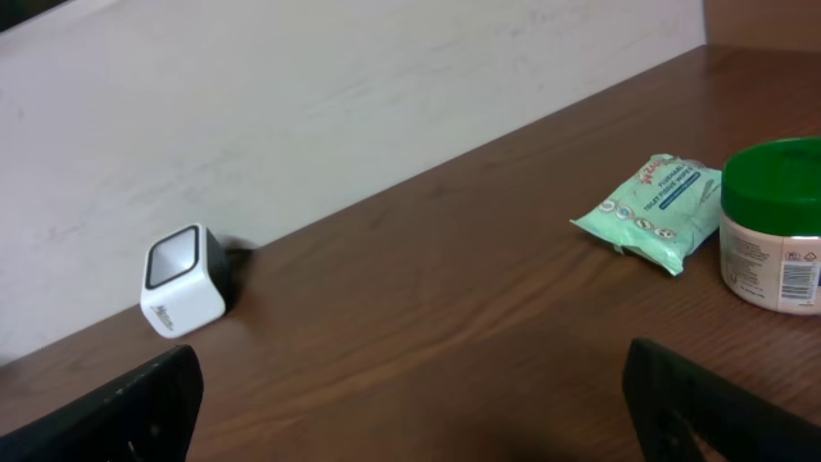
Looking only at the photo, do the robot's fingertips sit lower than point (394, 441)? no
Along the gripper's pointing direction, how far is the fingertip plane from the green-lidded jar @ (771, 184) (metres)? 0.142
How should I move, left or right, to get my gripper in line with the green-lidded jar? right
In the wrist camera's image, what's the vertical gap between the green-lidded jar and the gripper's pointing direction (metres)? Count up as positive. 0.001
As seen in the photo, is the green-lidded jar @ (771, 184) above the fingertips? yes
